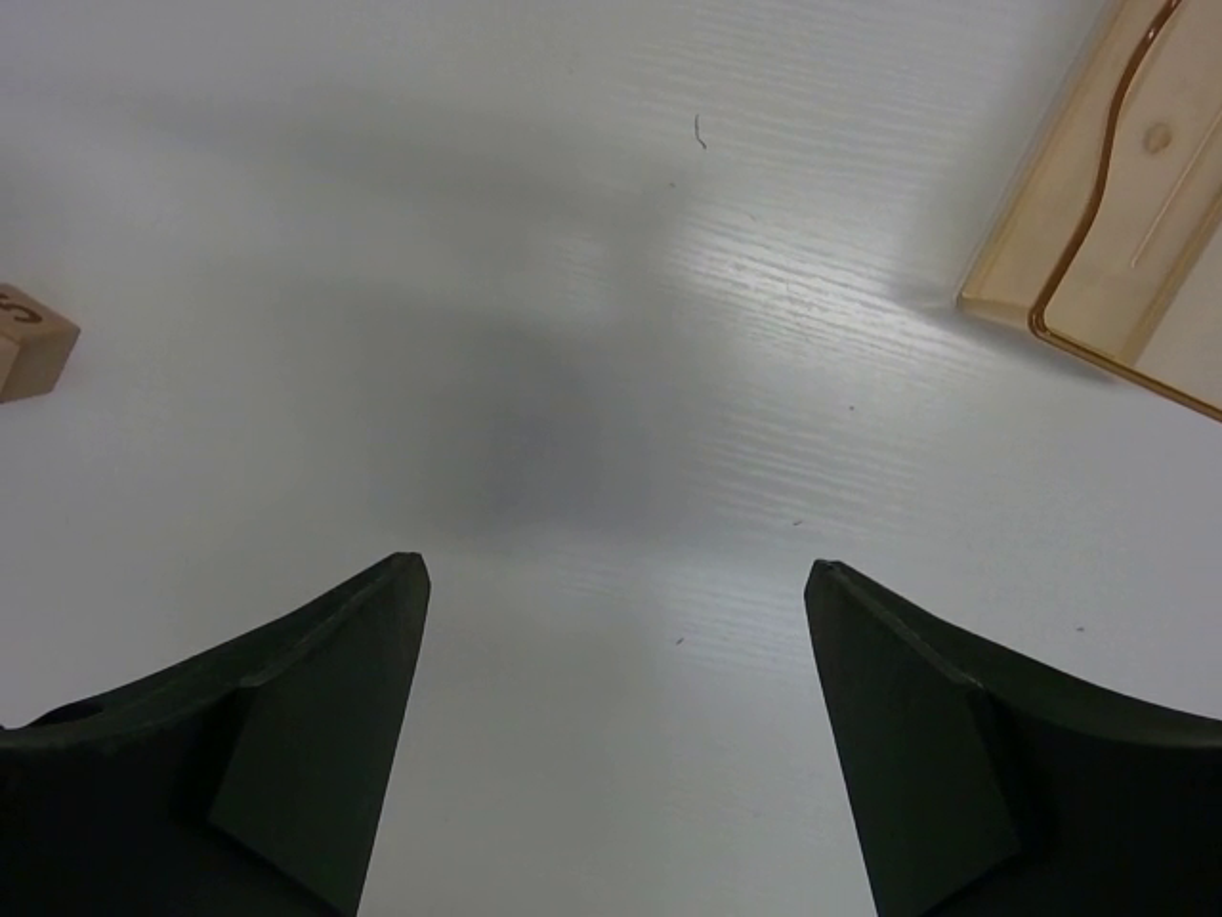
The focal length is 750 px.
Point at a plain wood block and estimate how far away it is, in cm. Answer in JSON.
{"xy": [35, 335], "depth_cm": 25.9}
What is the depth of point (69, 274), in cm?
27.3
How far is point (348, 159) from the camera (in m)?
0.26
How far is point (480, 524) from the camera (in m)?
0.29
